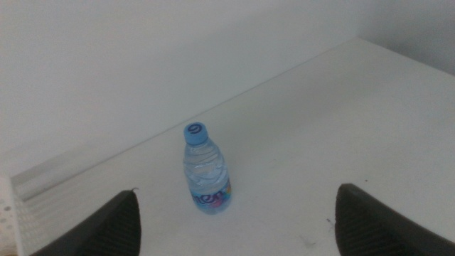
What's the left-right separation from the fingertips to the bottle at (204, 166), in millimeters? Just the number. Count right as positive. -35
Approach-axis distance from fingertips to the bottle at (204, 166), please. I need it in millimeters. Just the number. 286
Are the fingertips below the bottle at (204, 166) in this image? yes
